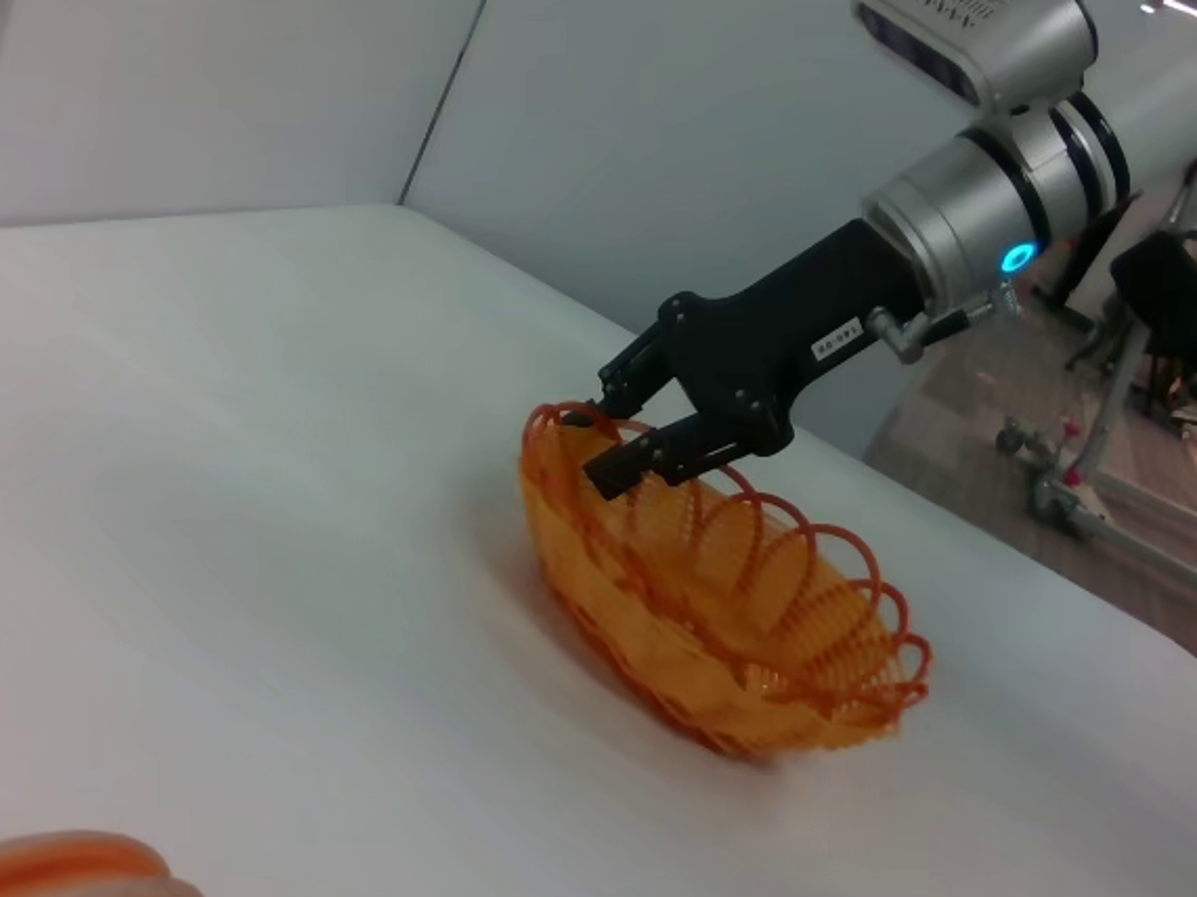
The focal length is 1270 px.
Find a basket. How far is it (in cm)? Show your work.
Position in the image: (705, 652)
Edges: (526, 506), (908, 707)
Size in pixels = sqrt((908 - 526)^2 + (707 - 506)^2) = 432 px
Real size ≈ 14.5 cm
Depth = focal length * real size / size in pixels = 1270 * 14.5 / 432 = 42.6 cm
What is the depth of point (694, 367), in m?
0.441
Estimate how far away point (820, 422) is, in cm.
84.7
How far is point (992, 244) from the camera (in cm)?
41.9
